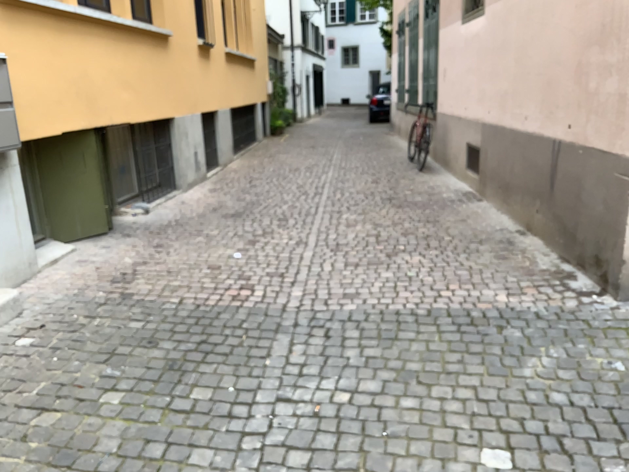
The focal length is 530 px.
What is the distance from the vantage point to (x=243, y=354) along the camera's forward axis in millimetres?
3016

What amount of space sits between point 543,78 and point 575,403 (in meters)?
3.07

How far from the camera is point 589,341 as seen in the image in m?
2.92

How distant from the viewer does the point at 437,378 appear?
267cm

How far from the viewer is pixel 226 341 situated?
10.4ft

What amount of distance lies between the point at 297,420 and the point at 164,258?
2.63 meters

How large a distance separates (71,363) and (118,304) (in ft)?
2.66

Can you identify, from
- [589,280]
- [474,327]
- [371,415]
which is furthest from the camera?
[589,280]

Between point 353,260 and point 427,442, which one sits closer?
point 427,442

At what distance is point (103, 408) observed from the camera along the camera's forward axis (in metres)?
2.48

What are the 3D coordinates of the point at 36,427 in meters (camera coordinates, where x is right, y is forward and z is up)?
(-1.20, 2.32, -0.84)

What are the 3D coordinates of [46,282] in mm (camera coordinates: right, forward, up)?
(-1994, 4004, -353)

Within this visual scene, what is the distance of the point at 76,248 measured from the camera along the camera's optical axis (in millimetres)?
4898

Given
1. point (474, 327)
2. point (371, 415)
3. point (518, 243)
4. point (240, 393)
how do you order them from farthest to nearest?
1. point (518, 243)
2. point (474, 327)
3. point (240, 393)
4. point (371, 415)

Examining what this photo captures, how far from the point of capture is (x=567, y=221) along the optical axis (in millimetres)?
4012

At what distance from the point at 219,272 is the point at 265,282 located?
457 mm

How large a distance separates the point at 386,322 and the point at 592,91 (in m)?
2.13

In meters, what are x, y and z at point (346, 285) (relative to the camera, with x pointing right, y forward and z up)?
(0.28, 3.98, -0.37)

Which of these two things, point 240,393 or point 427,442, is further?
point 240,393

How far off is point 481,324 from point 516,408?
86cm

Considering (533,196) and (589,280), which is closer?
(589,280)

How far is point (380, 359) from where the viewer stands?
2.90 m

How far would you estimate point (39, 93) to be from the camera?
4.20m
